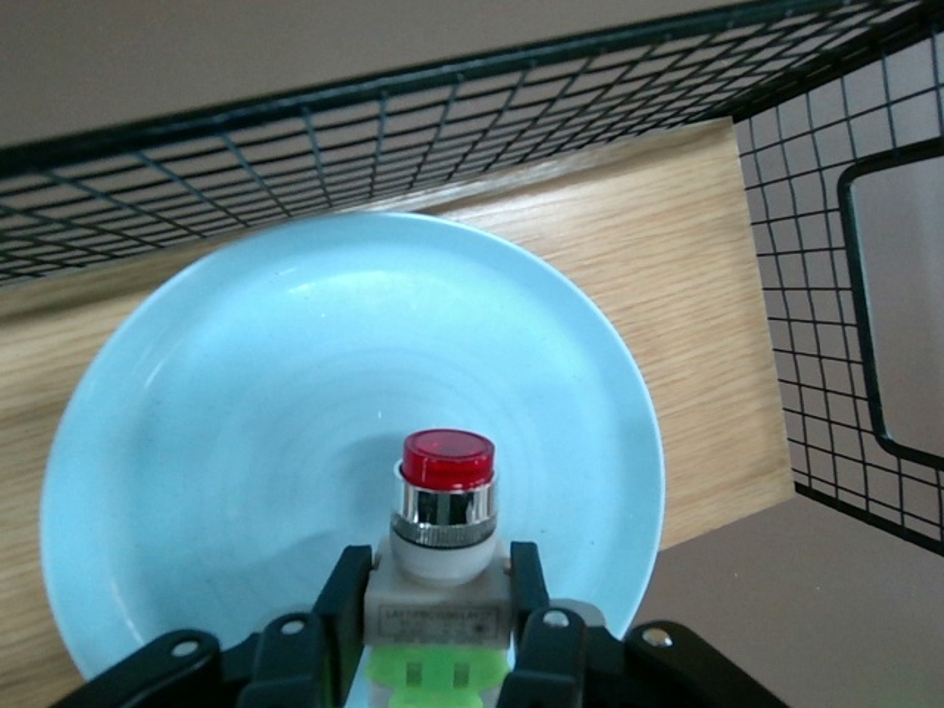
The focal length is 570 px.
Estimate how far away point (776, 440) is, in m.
0.274
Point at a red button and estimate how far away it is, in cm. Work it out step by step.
Pixel: (444, 460)
Opposite edges: (403, 460), (493, 460)
Span in the image = 493 - 403 = 90 px
True span ~ 2.2 cm
Depth = focal length * true span / span in the image = 570 * 2.2 / 90 = 13.9 cm
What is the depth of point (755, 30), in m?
0.151
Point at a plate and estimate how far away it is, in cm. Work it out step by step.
Pixel: (233, 428)
Opposite edges: (48, 459), (653, 410)
Span in the image = sqrt((653 - 48)**2 + (459 - 410)**2) = 607 px
True span ~ 19.8 cm
Depth = focal length * true span / span in the image = 570 * 19.8 / 607 = 18.6 cm
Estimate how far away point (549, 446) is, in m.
0.219
